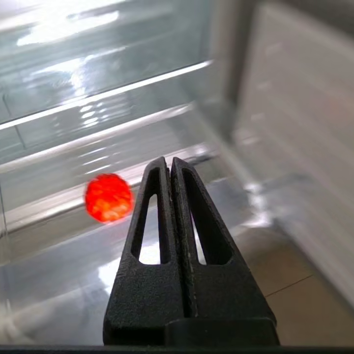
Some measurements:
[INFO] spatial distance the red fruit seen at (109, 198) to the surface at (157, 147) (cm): 16
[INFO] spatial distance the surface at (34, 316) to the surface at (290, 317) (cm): 110
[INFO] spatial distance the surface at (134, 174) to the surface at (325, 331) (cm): 105
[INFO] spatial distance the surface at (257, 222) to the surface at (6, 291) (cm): 40
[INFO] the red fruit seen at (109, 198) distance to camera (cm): 52
